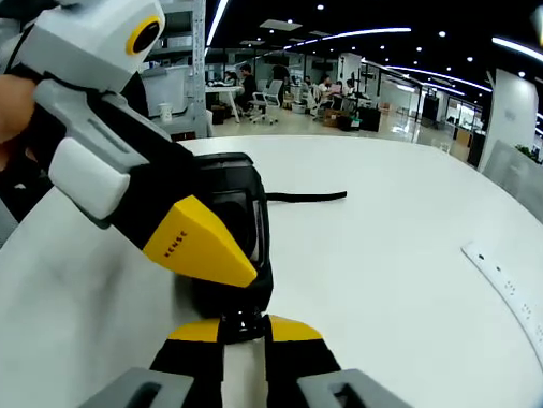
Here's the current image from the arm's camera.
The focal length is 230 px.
- Depth estimate for the spot at pixel 188,308, please.
- 132 millimetres
- Depth estimate for the spot at pixel 253,44, please.
- 5091 millimetres
- Depth estimate for the spot at pixel 365,158, please.
- 436 millimetres
- Depth estimate for the spot at pixel 69,226, please.
- 186 millimetres
- Depth estimate for the spot at pixel 346,161, please.
- 406 millimetres
- Depth estimate for the spot at pixel 302,215, please.
- 239 millimetres
- depth of the spot at pixel 108,375
- 77 millimetres
